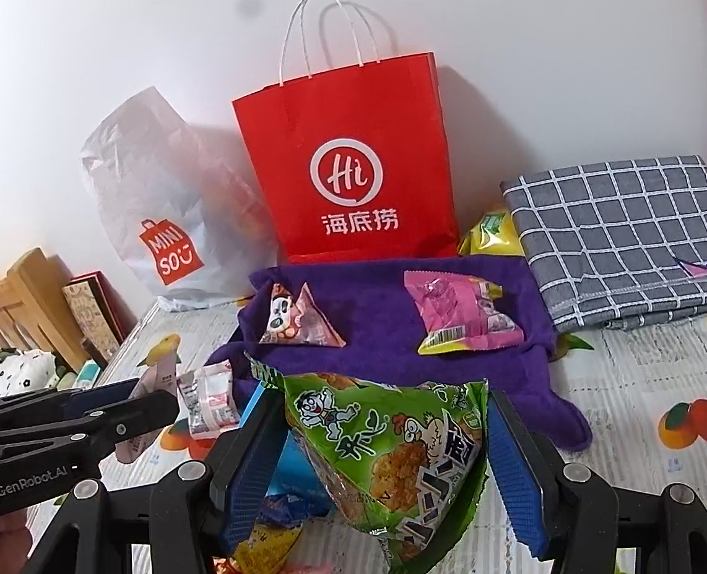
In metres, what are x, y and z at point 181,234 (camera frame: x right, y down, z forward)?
(-0.232, -0.072, 0.473)

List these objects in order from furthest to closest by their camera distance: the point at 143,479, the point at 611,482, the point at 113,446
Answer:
1. the point at 143,479
2. the point at 611,482
3. the point at 113,446

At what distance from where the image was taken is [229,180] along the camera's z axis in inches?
19.46

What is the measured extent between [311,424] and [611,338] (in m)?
0.363

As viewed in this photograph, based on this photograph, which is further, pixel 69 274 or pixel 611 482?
pixel 69 274

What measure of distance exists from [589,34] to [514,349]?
42.6 centimetres

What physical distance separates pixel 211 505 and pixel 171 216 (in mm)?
456

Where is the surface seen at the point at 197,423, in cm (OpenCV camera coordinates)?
(-15.8, 13.4, 34.1)

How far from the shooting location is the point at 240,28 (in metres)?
0.430

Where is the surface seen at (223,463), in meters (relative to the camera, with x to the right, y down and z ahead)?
(-0.030, 0.039, 0.076)

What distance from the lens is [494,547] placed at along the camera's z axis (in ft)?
0.685

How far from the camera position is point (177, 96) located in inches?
19.80

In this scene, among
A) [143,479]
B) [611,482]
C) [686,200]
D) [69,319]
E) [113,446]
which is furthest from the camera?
[69,319]

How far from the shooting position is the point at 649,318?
315 mm

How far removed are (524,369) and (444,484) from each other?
27.0 centimetres

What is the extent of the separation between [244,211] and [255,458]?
463mm

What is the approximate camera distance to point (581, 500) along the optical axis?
5.7cm

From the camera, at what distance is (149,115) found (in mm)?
390

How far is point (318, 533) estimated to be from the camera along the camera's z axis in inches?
9.88

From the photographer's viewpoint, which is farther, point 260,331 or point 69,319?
point 69,319

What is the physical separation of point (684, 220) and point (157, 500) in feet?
1.897

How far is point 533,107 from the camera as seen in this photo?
433 millimetres
